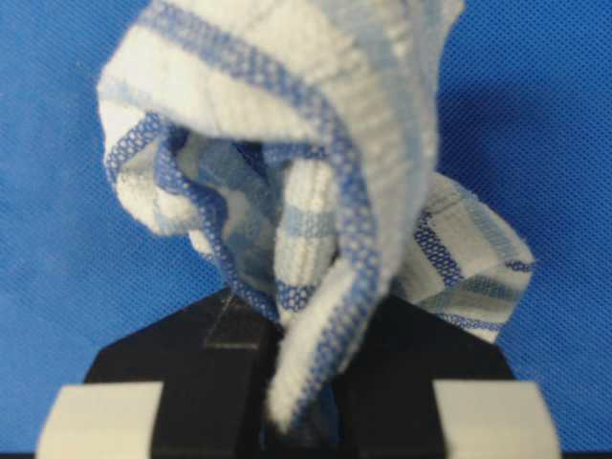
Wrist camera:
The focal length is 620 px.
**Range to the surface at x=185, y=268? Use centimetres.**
16.1

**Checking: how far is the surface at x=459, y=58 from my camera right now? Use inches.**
6.1

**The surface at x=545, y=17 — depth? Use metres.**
0.154

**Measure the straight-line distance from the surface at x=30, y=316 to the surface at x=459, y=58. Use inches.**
5.0

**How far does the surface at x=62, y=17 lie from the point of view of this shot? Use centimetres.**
15.4

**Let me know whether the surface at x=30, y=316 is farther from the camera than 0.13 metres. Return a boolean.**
true

